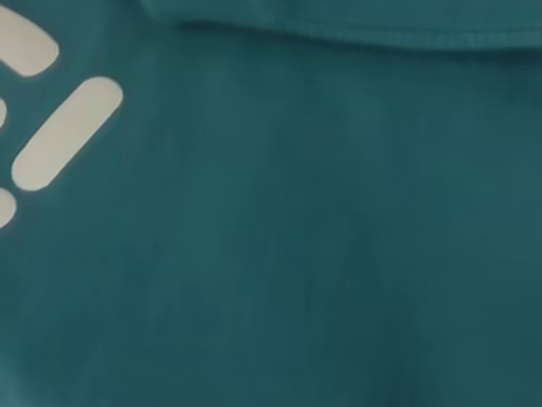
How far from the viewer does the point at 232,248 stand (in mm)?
239

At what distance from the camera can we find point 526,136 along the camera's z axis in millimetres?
240

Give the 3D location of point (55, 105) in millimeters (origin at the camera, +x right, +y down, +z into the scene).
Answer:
(-56, -26, 258)

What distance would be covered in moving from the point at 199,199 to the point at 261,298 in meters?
0.030

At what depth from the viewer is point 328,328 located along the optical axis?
9.07 inches

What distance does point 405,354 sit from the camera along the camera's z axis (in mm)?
226

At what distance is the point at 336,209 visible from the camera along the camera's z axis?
9.46 inches

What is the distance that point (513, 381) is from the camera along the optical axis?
0.221m

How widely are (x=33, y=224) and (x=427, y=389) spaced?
4.06 inches

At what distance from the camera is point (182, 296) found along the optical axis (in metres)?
0.236

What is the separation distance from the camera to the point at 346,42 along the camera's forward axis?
0.254m

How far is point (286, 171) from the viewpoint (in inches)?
9.66

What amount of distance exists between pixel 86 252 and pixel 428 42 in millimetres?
99

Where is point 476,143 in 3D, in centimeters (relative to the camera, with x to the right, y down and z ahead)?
(4.9, -1.4, 24.1)

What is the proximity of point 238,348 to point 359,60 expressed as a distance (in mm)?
79

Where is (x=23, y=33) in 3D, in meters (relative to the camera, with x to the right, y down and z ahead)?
(-0.066, -0.045, 0.266)

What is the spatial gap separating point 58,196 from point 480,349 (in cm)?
10.8
